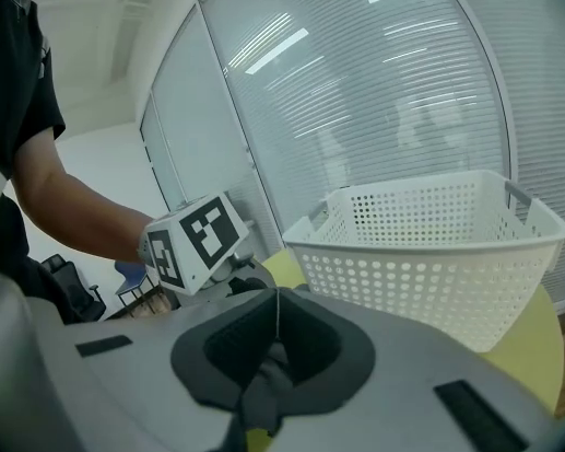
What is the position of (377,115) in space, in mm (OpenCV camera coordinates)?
(343, -381, 462)

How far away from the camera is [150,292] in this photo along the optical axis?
6.566ft

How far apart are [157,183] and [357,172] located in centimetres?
256.3

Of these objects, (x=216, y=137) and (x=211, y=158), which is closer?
(x=216, y=137)

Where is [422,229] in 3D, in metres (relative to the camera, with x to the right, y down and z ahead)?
(0.321, 0.016, 0.318)

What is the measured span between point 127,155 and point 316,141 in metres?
2.627

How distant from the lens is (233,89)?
0.682 metres

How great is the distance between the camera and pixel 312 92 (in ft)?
1.734

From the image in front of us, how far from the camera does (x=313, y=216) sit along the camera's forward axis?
31.4 cm

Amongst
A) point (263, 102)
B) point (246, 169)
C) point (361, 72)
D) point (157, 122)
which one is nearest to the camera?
point (361, 72)

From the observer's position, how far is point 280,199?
88.4cm

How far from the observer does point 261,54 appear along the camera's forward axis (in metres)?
0.517

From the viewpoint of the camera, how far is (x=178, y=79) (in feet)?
2.741

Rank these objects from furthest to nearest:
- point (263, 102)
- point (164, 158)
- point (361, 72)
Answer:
point (164, 158), point (263, 102), point (361, 72)

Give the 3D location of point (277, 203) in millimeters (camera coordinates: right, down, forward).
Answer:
(-30, -127, 909)

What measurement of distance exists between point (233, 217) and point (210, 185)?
45.88 inches

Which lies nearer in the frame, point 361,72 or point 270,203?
point 361,72

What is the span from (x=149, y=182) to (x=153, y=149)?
0.537 metres

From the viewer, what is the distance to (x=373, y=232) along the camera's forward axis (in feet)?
1.299

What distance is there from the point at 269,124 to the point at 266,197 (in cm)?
38.8

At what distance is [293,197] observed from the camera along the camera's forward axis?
0.831 meters

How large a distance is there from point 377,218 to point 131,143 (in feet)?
9.656

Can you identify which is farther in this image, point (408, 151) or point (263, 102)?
point (263, 102)
